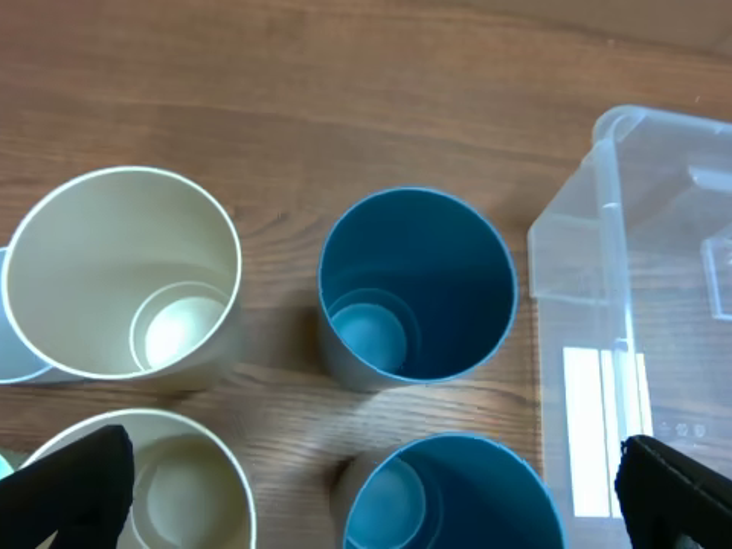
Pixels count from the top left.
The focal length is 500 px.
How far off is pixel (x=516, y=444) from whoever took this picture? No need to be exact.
37cm.
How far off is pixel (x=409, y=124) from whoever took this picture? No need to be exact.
44cm.
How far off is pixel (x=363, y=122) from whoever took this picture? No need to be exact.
43cm.
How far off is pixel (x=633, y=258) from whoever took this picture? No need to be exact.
43cm.
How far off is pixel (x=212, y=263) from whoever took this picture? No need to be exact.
31cm.
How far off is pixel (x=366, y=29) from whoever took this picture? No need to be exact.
47cm.
